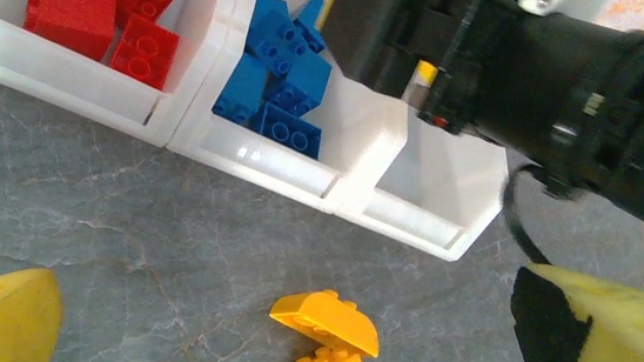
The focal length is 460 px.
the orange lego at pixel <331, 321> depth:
26.9 cm.
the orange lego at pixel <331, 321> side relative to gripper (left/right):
Right.
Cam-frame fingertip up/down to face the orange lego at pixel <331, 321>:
Down.
